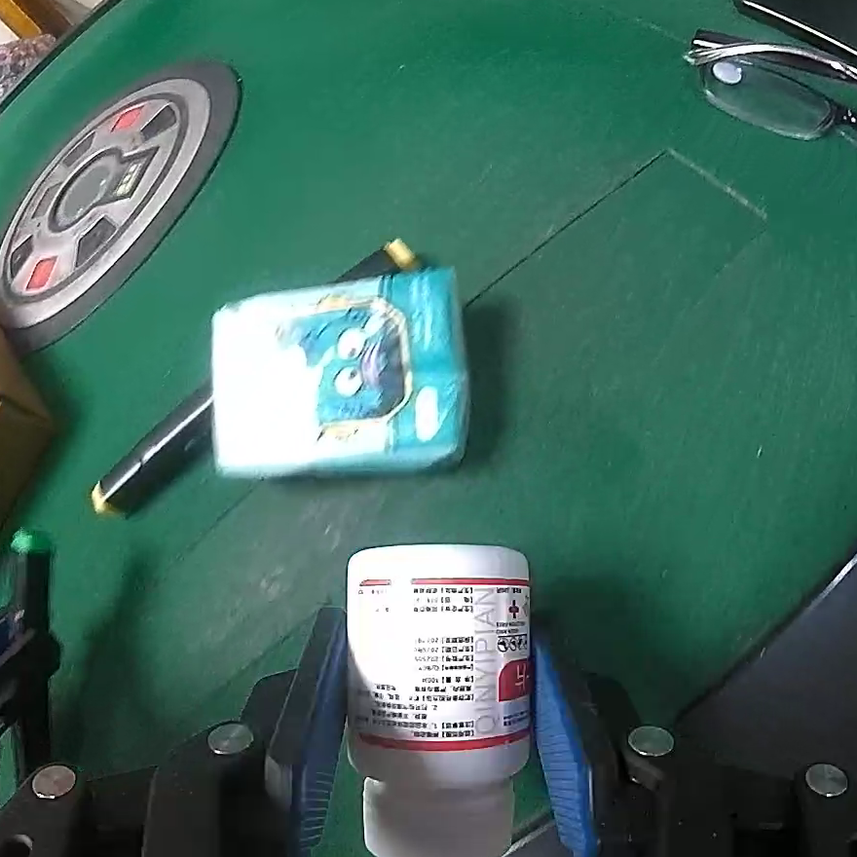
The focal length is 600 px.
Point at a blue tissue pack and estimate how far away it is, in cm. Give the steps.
Pixel: (352, 376)
Edge pixels: (335, 286), (343, 471)
Size in the image = √((343 - 335)² + (471 - 286)²) = 185 px
Physical size ≈ 5.5 cm
Depth = focal length · physical size / size in the image = 600 · 5.5 / 185 = 17.8 cm
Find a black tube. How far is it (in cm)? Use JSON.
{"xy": [184, 428], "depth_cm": 19.6}
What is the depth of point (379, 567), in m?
0.10
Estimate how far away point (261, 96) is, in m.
0.27
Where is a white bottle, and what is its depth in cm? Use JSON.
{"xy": [438, 617], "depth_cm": 9.8}
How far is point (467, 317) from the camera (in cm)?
18.9
